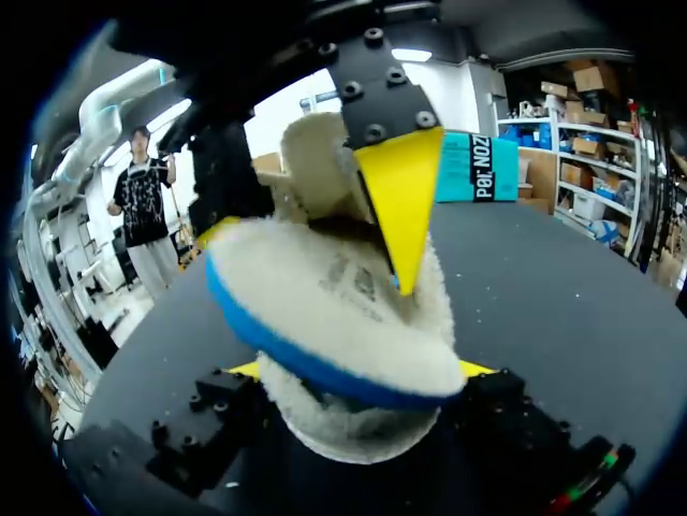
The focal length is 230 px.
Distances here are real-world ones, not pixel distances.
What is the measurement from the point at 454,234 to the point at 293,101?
326.5 cm

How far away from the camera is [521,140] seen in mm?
2153

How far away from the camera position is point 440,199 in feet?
1.38

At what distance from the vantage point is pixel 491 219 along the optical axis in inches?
12.24

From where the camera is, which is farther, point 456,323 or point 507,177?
point 507,177

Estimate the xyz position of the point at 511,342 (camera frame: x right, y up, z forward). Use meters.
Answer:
(0.094, -0.041, 0.110)

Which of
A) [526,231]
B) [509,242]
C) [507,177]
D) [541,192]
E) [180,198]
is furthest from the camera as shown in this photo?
[180,198]

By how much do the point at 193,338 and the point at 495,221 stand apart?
0.41 meters

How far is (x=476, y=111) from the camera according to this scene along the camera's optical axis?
2.66 metres

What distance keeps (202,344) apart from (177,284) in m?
0.18

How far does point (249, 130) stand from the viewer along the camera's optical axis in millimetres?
2458

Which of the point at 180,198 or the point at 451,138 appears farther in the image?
the point at 180,198

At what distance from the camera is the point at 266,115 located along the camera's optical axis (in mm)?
2384

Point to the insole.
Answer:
[322,312]

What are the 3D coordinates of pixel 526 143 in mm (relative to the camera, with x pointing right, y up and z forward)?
(2337, 1826, 2074)

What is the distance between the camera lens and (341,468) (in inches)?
2.65

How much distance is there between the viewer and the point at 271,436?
72 millimetres

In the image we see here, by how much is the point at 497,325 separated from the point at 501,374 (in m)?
0.07
